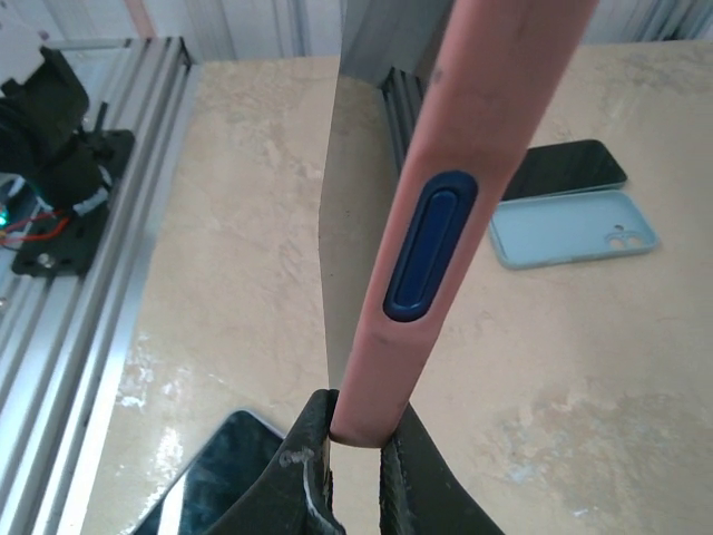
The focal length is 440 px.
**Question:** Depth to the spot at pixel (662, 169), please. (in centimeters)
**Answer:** around 47.1 centimeters

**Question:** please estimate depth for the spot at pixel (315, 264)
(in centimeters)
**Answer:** around 41.1 centimeters

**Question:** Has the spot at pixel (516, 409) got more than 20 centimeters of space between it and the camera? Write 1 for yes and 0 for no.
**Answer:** 1

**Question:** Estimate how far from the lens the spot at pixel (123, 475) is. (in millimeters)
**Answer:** around 311 millimeters

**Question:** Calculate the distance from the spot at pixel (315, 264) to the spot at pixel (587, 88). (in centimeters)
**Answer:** around 42.6 centimeters

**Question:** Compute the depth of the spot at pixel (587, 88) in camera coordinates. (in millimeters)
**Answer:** around 554 millimeters

